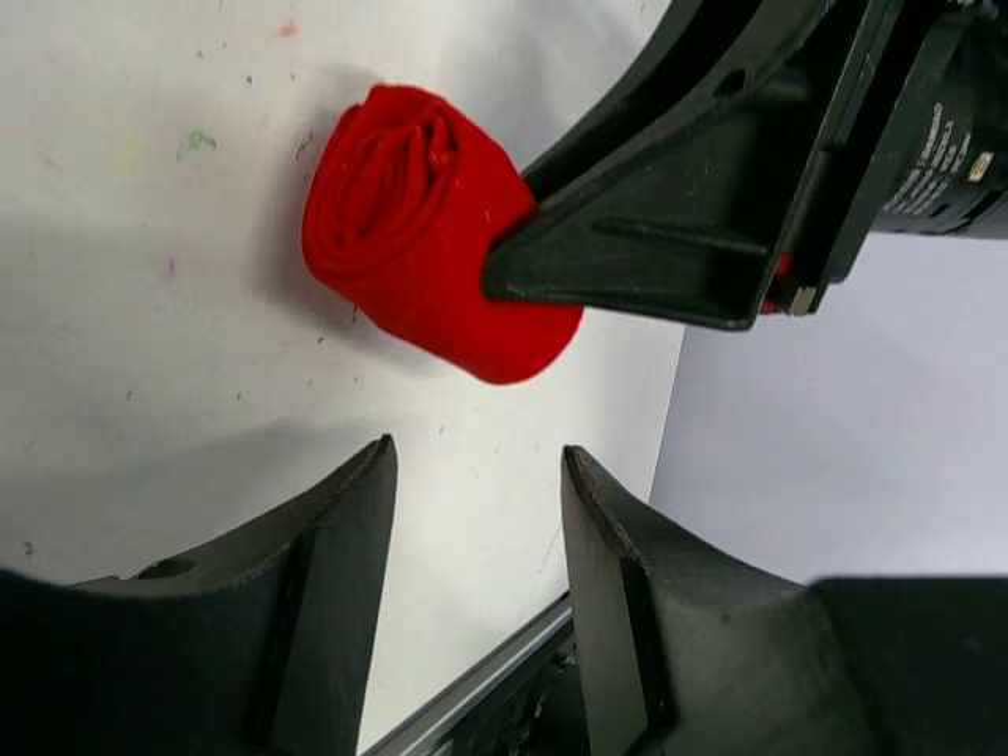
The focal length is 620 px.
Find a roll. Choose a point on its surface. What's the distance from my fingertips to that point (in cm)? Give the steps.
Where the fingertips would meet: pixel (477, 455), depth ~ 14.9 cm
Roll: pixel (426, 230), depth ~ 13.2 cm
Ahead = object depth - fingertip depth = 13.2 - 14.9 = -1.7 cm
Right of the fingertips ~ -1.0 cm
Down from the fingertips ~ -5.0 cm
Total distance = sqrt(ahead**2 + right**2 + down**2) = sqrt((-1.7)**2 + (-1.0)**2 + (-5.0)**2) = 5.4 cm
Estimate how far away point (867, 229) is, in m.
0.16
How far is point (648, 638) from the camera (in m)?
0.06
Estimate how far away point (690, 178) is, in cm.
16.0
